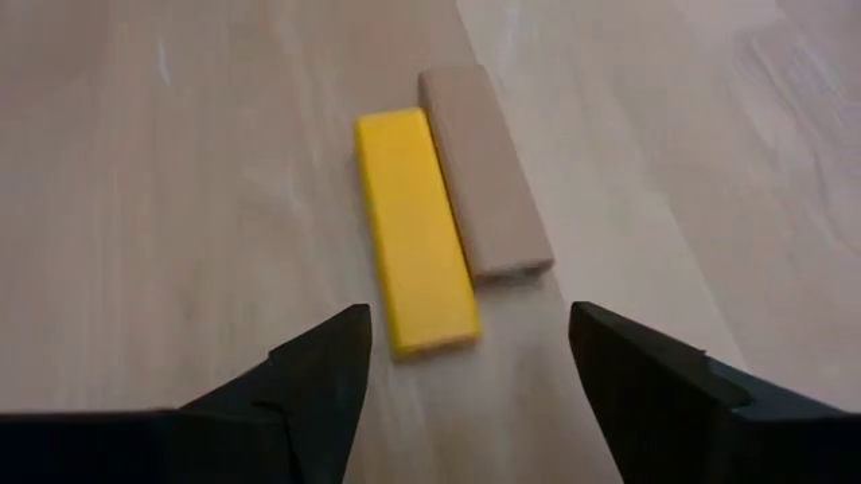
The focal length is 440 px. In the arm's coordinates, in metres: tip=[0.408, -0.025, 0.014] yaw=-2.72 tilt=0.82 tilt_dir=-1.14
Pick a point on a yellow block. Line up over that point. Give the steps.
Yellow block: pixel (428, 295)
Spot straight below the gripper: (473, 323)
Error right in the picture ≈ -0.012 m
Error up in the picture ≈ 0.008 m
Picture right, in the arm's axes = (cos(yaw), sin(yaw)) = (cos(-2.72), sin(-2.72)) = (-0.912, -0.409)
Picture up, in the arm's axes = (-sin(yaw), cos(yaw)) = (0.409, -0.912)
Move = error right * picture right + error up * picture up = -0.012 * (-0.912, -0.409) + 0.008 * (0.409, -0.912) = (0.014, -0.002) m
Target = tip + move = (0.408, -0.025) + (0.014, -0.002) = (0.422, -0.027) m
Length of the move = sqrt(0.014^2 + (-0.002)^2) = 0.014 m
Lined up already (within 0.02 m)? 0.014 < 0.02, so yes
